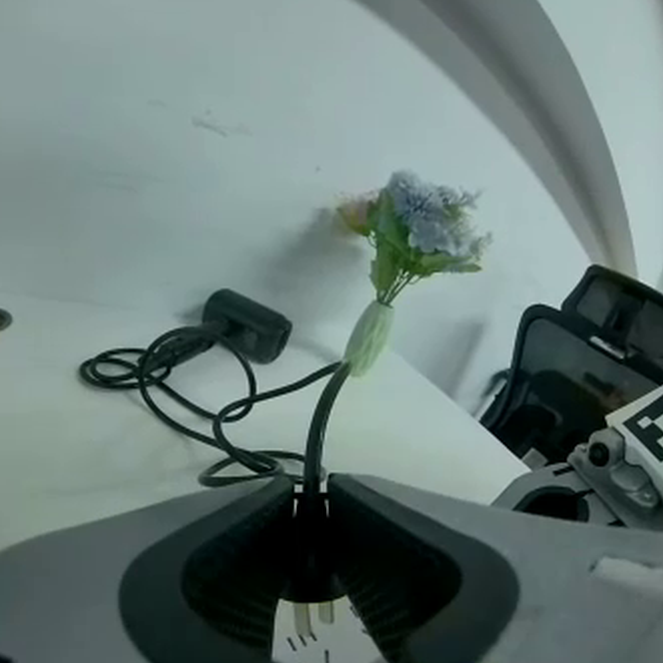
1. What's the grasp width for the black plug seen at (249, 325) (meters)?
0.068 m
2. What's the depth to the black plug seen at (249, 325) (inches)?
16.0 in
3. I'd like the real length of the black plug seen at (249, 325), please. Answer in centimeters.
12.6 cm
